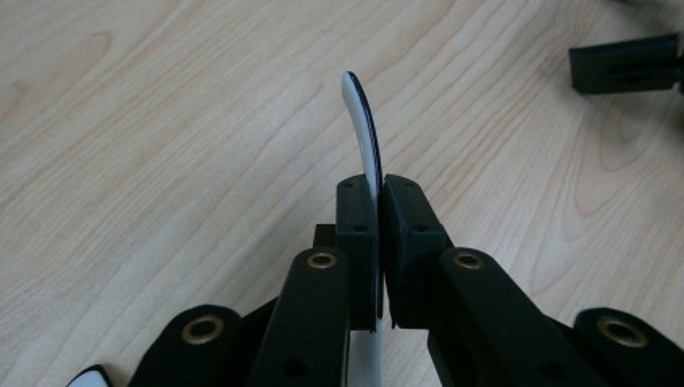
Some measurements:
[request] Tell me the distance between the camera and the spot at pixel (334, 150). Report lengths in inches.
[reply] 6.2 inches
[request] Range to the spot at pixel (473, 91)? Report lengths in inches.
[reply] 6.9 inches
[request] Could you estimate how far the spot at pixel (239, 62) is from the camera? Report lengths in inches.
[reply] 6.6 inches
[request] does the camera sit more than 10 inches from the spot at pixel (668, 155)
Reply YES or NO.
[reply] NO
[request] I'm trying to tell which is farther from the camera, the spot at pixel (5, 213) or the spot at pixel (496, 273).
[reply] the spot at pixel (5, 213)
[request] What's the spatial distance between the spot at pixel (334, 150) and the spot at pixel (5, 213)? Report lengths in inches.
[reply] 5.1 inches
